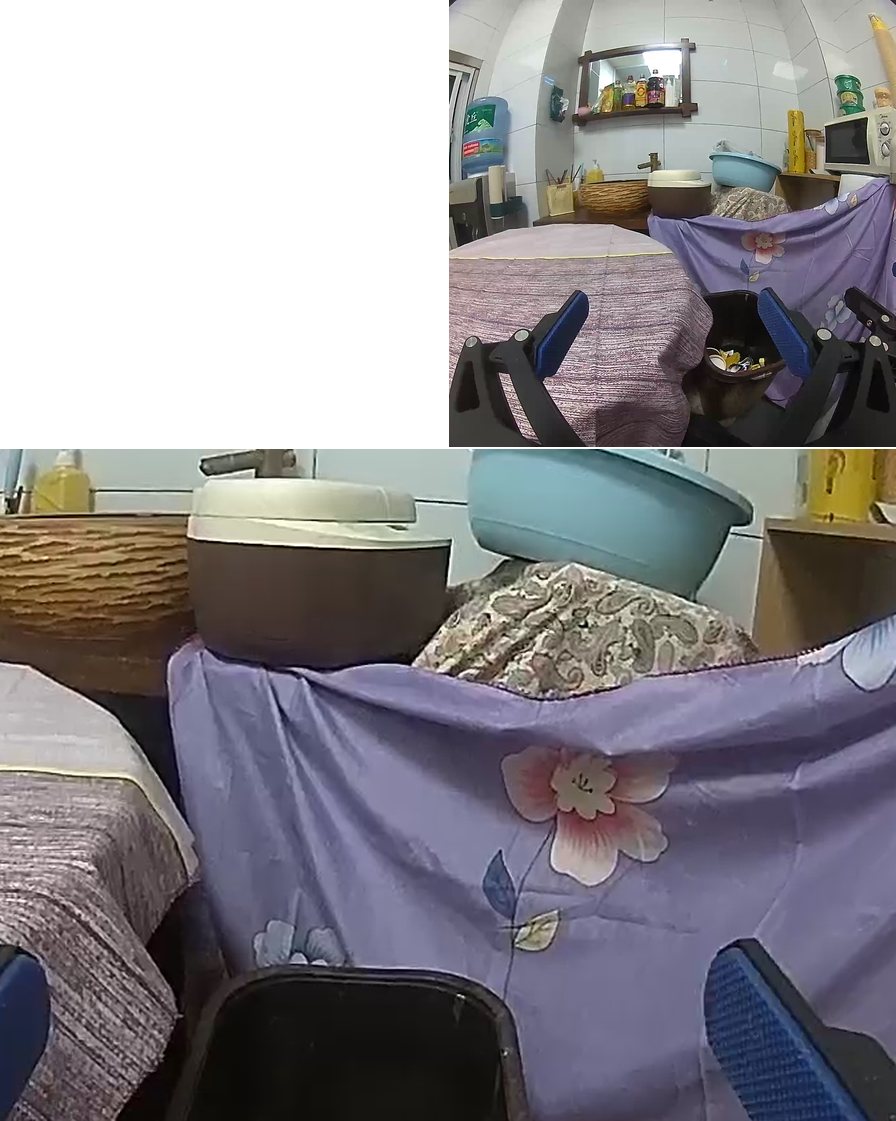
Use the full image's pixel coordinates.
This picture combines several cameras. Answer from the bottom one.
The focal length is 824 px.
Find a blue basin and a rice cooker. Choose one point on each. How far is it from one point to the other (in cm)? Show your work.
Blue basin: pixel (588, 507), depth ≈ 79.4 cm
Rice cooker: pixel (313, 580), depth ≈ 76.3 cm
Difference across the image ≈ 28.6 cm
Depth difference = 79.4 − 76.3 = 3.1 cm
Distance = √(difference across the image² + depth difference²) = √(28.6² + 3.1²) = 28.8 cm
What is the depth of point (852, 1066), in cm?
7.8
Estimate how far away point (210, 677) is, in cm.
80.6
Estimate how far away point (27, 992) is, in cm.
10.5
